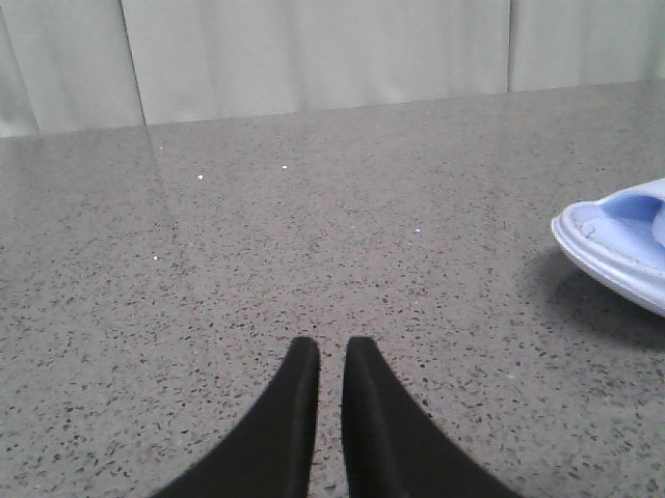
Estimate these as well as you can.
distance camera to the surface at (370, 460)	7.4 centimeters
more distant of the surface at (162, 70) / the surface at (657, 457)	the surface at (162, 70)
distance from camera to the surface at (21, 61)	54.8 centimeters
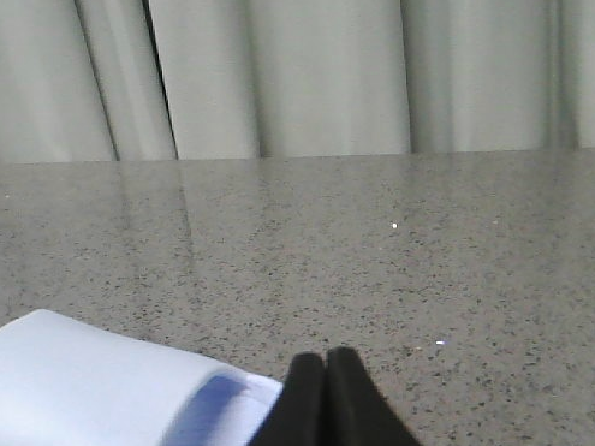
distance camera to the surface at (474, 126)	60.3 centimeters
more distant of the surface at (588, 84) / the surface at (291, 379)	the surface at (588, 84)
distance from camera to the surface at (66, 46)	66.4 centimeters
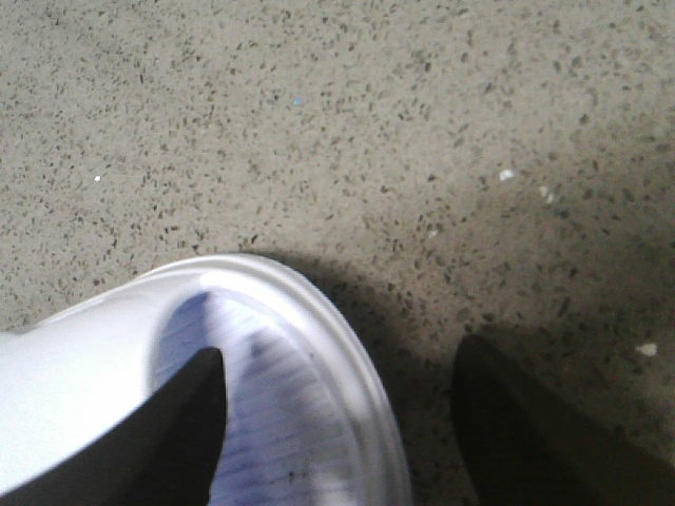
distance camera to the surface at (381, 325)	14.2 centimeters
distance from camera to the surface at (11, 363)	14.0 centimeters
